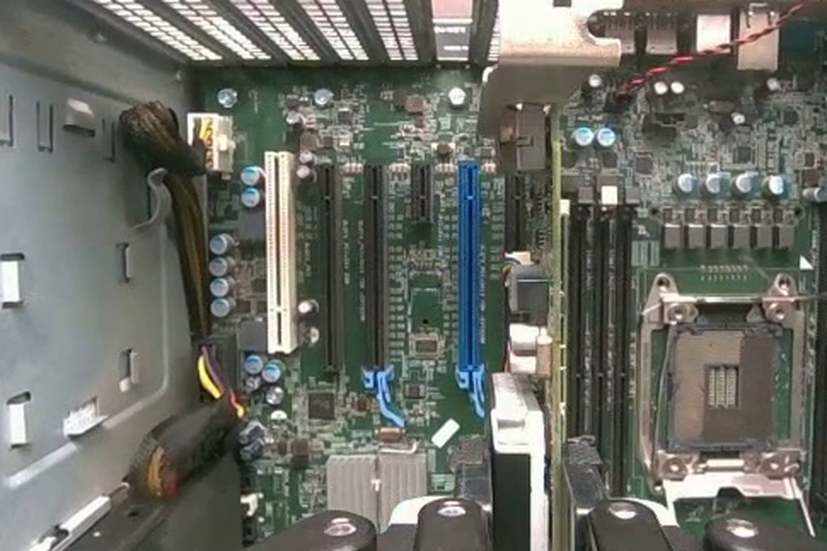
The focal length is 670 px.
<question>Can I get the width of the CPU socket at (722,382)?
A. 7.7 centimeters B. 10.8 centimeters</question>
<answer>A</answer>
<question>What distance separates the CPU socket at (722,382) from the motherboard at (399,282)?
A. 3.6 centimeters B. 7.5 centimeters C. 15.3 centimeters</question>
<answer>C</answer>
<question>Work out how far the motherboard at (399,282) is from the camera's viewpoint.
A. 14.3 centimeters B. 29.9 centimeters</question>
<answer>B</answer>
